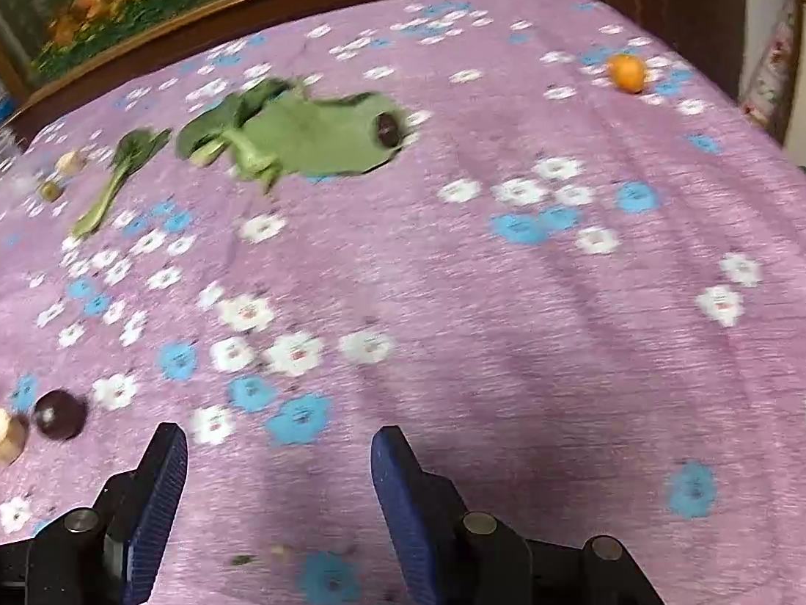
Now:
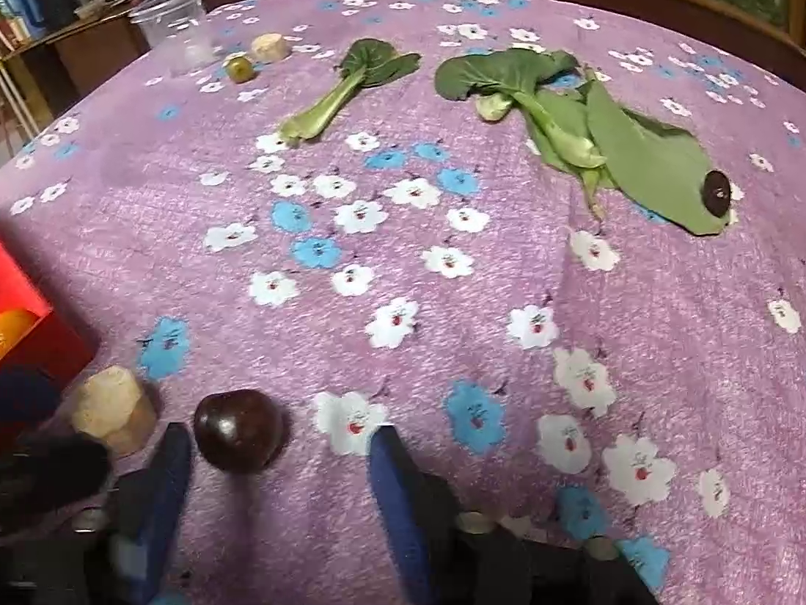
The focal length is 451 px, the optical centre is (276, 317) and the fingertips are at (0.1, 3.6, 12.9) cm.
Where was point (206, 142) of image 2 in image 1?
[34, 256]
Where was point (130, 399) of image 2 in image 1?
[5, 422]
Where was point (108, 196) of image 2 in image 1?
out of view
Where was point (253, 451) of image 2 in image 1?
[62, 421]
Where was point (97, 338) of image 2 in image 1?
out of view
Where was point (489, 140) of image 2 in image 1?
[202, 181]
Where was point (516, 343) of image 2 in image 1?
[201, 310]
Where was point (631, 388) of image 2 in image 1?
[286, 304]
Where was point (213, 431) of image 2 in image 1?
[43, 420]
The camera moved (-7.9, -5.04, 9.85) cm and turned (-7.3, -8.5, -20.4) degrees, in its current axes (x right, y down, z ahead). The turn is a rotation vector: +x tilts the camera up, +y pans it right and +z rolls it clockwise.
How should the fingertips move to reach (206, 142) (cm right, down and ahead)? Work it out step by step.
In image 1: (34, 256)
Lens distortion: too large to triangulate
Depth ≈ 28.1 cm
Right of the camera ≈ -4.6 cm
Down from the camera ≈ -11.6 cm
From the fingertips = (right, down, depth) - fingertips = (-4.6, -11.6, 28.1) - (0.1, 3.6, 12.9) = (-4.7, -15.2, 15.2) cm
Between the fingers? no
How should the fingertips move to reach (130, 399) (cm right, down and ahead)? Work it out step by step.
In image 1: (5, 422)
Lens distortion: significant, but it mostly cancels in the depth
Without the rotation = (5, 422) rotated by (7.3, 8.5, 20.4) degrees = (82, 278)
Shift in y = 278 - 399 = -121 px
Pixels from centre = 278 - 317 = -39 px
Depth = (focal length × move down - pixels from centre × move ahead) / shift = (451 × (-5.04) - (-39) × 9.85) / (-121) = (-2273.04 - (-384.15)) / (-121) = -1888.89 / (-121) = 15.6 cm
Right of the camera ≈ -5.3 cm
Down from the camera ≈ 3.0 cm
From the fingertips = (right, down, depth) - fingertips = (-5.3, 3.0, 15.6) - (0.1, 3.6, 12.9) = (-5.4, -0.6, 2.7) cm
Between the fingers? no
